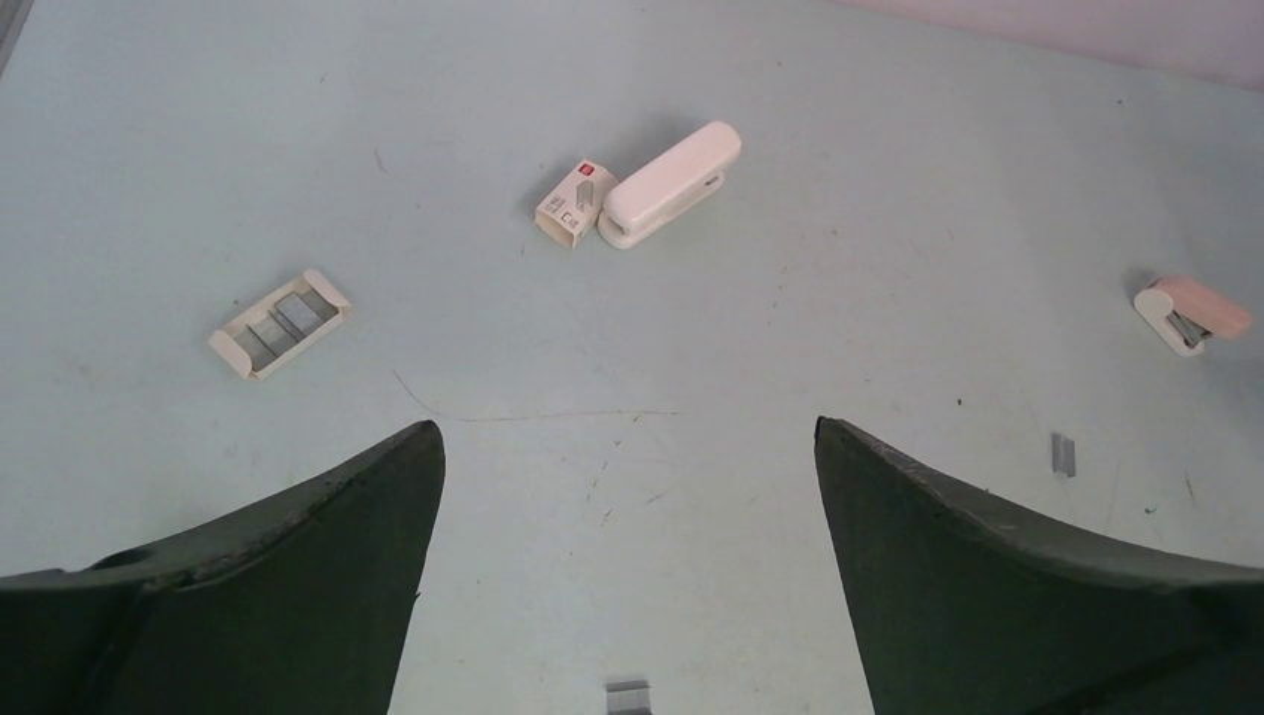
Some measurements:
Input: Determine whether the pink stapler near (1187, 312) is narrower than 9 cm. Write 1 for yes and 0 for no.
Output: 1
Input: In this picture, how far from the camera is the pink stapler near (1187, 312) (cm)?
Output: 49.1 cm
